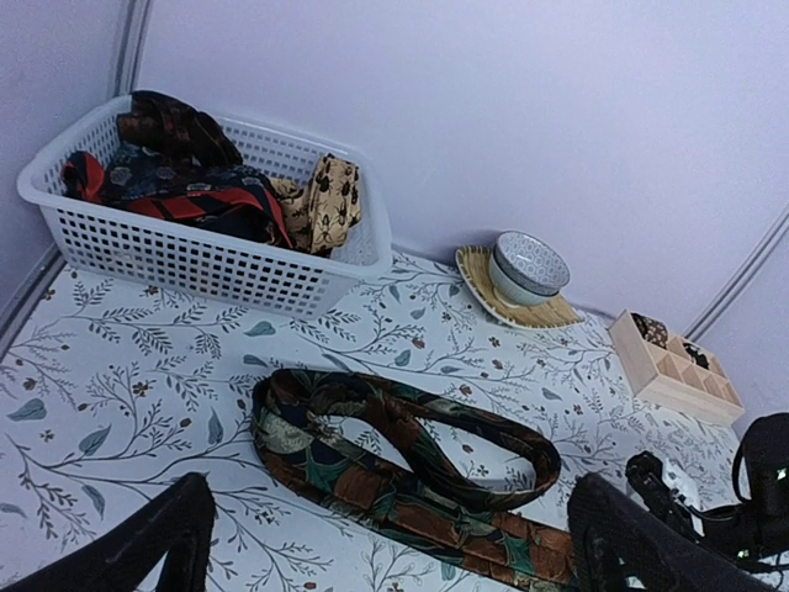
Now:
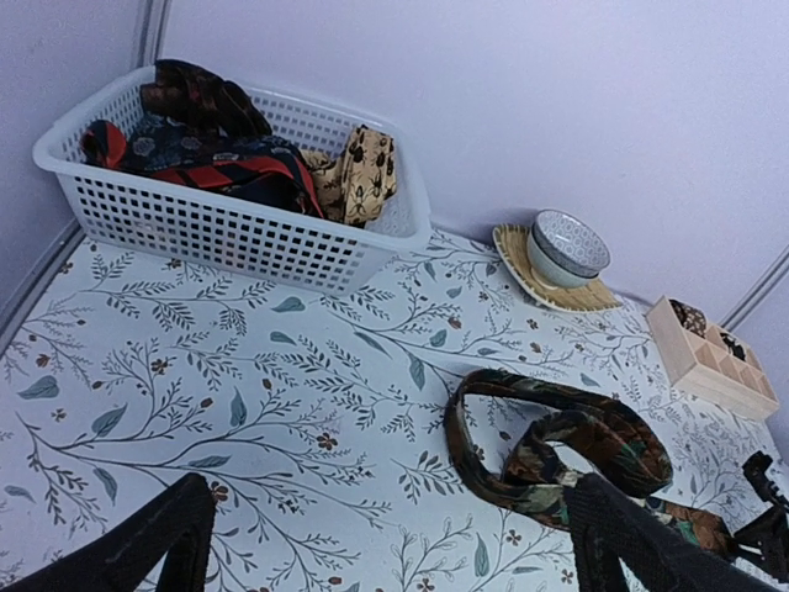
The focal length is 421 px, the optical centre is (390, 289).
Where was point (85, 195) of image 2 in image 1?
[67, 226]
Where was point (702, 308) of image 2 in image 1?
[663, 320]
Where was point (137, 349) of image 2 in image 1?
[119, 373]
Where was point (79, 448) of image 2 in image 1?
[67, 466]
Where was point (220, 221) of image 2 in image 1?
[194, 252]
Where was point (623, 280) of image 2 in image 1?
[585, 295]
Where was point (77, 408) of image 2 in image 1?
[64, 429]
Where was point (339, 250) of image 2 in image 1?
[306, 278]
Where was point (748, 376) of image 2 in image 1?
[712, 384]
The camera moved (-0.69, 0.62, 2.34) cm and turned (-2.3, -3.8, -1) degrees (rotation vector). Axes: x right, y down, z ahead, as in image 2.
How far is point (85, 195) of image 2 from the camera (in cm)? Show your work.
Same point in image 1: (67, 226)
Lens distortion: too large to triangulate
Estimated depth ≈ 27.4 cm
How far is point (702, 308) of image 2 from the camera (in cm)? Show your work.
Same point in image 1: (663, 320)
Lens distortion: too large to triangulate
Estimated depth ≈ 73.8 cm
